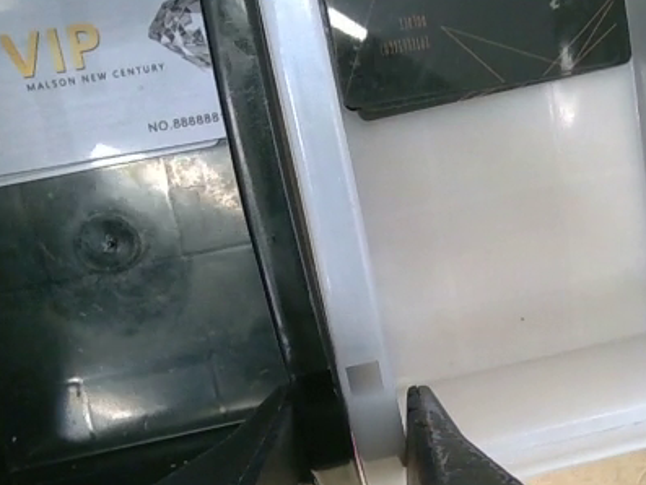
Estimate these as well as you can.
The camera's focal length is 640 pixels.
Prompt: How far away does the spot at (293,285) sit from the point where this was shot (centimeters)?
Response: Its depth is about 13cm.

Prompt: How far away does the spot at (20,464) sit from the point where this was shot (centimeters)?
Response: Its depth is about 19cm.

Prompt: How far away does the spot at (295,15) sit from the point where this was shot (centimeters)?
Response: Its depth is about 12cm.

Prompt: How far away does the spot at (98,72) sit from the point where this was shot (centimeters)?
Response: Its depth is about 18cm.

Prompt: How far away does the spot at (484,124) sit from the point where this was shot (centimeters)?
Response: Its depth is about 19cm.

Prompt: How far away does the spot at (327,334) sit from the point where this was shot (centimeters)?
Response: Its depth is about 12cm.

